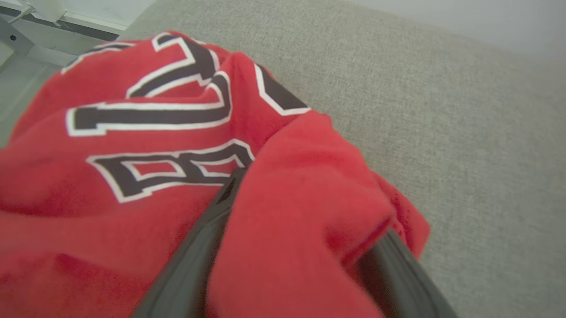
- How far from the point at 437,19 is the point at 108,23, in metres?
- Close to 0.645m.
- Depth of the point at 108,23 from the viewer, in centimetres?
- The point at 108,23 sits about 45.5cm away.
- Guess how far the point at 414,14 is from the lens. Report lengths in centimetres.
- Roughly 28.4cm from the viewpoint.
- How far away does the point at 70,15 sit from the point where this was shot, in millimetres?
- It's about 453mm away.
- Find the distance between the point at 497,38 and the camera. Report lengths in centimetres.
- Its depth is about 27.3cm.
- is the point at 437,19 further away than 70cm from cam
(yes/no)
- no
